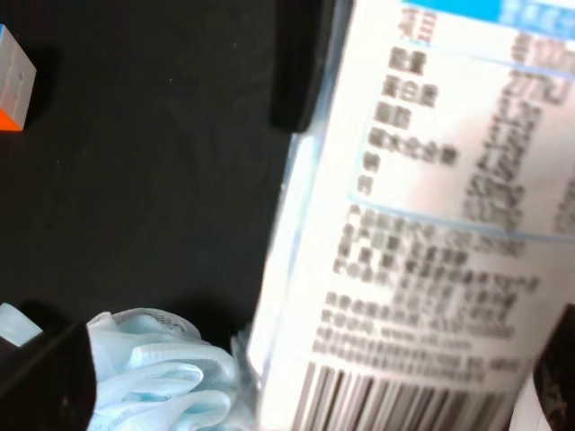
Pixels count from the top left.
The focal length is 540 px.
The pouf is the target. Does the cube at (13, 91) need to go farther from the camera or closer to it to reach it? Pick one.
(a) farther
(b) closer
(b)
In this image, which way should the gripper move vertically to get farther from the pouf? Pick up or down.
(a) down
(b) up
(b)
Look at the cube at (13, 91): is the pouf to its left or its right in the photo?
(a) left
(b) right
(b)
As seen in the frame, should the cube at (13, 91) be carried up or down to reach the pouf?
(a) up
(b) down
(b)
